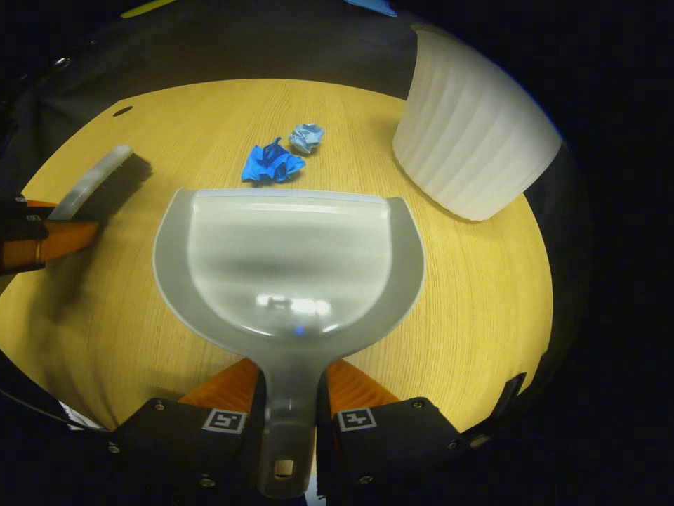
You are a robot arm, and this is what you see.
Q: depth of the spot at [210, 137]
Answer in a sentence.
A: Seen from the camera, the spot at [210, 137] lies at a depth of 23.6 cm.
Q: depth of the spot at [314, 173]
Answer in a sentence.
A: Seen from the camera, the spot at [314, 173] lies at a depth of 23.4 cm.
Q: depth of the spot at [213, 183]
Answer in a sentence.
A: Seen from the camera, the spot at [213, 183] lies at a depth of 20.3 cm.
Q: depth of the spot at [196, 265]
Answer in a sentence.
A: Seen from the camera, the spot at [196, 265] lies at a depth of 14.8 cm.
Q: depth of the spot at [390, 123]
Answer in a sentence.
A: Seen from the camera, the spot at [390, 123] lies at a depth of 32.2 cm.
